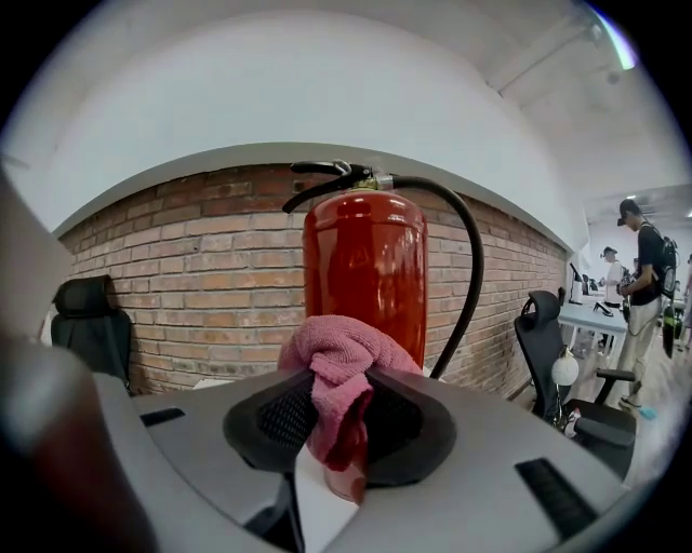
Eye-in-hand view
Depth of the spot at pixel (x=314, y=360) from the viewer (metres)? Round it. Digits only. 0.09
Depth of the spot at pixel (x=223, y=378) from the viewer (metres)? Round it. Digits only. 0.44
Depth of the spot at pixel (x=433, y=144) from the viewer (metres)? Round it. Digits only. 0.40
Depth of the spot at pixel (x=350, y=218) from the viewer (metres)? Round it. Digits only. 0.12
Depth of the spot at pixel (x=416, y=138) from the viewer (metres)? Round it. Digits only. 0.39
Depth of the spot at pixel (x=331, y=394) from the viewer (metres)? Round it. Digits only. 0.08
